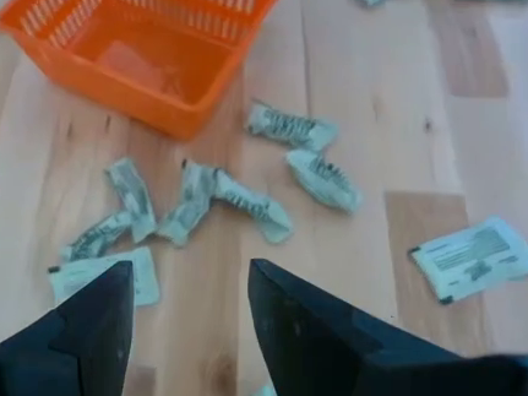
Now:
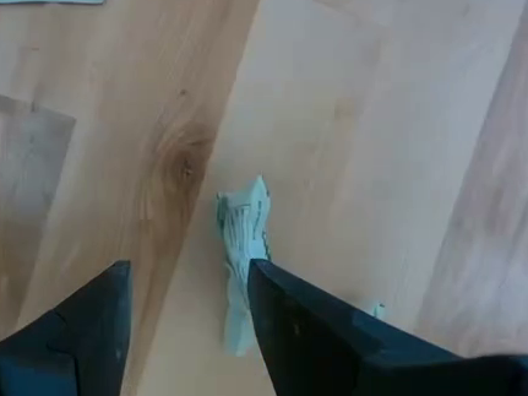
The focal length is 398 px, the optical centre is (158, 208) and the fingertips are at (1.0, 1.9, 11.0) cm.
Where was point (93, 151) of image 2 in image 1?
[168, 385]
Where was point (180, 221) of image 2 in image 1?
out of view
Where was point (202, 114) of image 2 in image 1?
[226, 348]
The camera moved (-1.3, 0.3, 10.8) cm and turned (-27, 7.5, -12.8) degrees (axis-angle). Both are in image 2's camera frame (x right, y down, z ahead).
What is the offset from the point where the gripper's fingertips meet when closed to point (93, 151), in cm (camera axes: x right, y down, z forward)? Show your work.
Match in image 1: (168, 385)
Lens distortion: small, but the parallax is too slight for a reliable depth
Estimated depth ~ 12.4 cm
Right of the camera = (x - centre x) * depth / focal length = (93 - 158) * 12.4 / 398 = -2.0 cm
Down from the camera = (y - centre y) * depth / focal length = (151 - 208) * 12.4 / 398 = -1.8 cm
Offset = (right, down, depth) - fingertips = (-2.0, -1.8, 12.4) - (1.0, 1.9, 11.0) = (-3.0, -3.7, 1.4) cm
Between the fingers? no
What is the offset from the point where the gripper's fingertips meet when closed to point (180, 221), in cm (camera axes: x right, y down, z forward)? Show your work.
Match in image 1: out of view, so can't triangulate
Estimated depth ~ 12.9 cm
Right of the camera = (x - centre x) * depth / focal length = (180 - 158) * 12.9 / 398 = 0.7 cm
Down from the camera = (y - centre y) * depth / focal length = (221 - 208) * 12.9 / 398 = 0.4 cm
Offset = (right, down, depth) - fingertips = (0.7, 0.4, 12.9) - (1.0, 1.9, 11.0) = (-0.3, -1.5, 1.9) cm
Between the fingers? no
